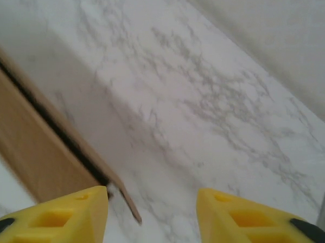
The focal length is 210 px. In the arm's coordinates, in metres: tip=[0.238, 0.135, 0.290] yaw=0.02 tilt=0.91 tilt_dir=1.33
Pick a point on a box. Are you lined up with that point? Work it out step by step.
Box: at (27, 145)
Going straight down, the gripper lands at: (97, 208)
Offset right in the picture ≈ -0.084 m
Offset up in the picture ≈ 0.050 m
Picture right, in the arm's axes = (cos(yaw), sin(yaw)) = (cos(0.02), sin(0.02)) = (1.000, 0.020)
Picture up, in the arm's axes = (-sin(yaw), cos(yaw)) = (-0.020, 1.000)
Move = offset right · picture right + offset up · picture up = -0.084 · (1.000, 0.020) + 0.050 · (-0.020, 1.000) = (-0.085, 0.048) m
New position = tip + move = (0.238, 0.135) + (-0.085, 0.048) = (0.153, 0.183) m
Distance to move = √((-0.085)² + 0.048²) = 0.098 m
Lined up (within 0.02 m)? 0.098 ≥ 0.02, so no
